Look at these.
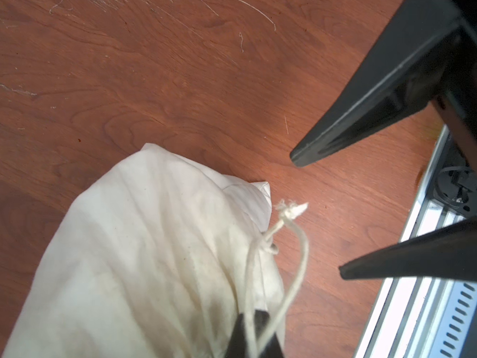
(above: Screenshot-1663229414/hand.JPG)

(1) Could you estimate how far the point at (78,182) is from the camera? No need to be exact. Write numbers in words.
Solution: Thirty-one centimetres
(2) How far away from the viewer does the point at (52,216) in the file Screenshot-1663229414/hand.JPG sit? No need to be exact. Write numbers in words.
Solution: Thirty centimetres
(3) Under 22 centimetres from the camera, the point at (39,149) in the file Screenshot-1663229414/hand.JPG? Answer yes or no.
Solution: No
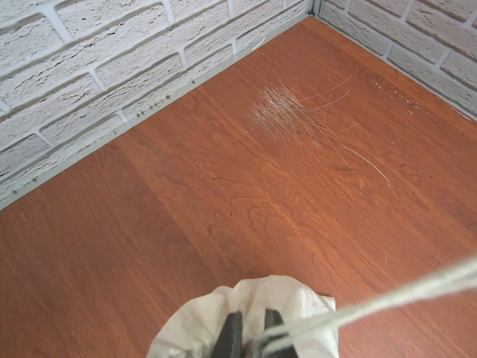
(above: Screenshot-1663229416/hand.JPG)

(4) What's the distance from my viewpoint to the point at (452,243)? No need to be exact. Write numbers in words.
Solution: Thirty-seven centimetres
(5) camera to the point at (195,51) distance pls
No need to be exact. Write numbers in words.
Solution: Fifty-six centimetres
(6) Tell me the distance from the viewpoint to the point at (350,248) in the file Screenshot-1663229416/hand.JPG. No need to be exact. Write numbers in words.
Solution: Thirty-eight centimetres
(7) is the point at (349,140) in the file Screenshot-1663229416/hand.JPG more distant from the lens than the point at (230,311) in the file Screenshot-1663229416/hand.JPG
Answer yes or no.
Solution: Yes
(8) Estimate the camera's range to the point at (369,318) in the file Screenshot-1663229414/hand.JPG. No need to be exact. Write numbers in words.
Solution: Thirty centimetres
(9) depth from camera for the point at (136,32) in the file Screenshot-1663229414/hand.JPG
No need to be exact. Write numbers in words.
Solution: Thirty-three centimetres
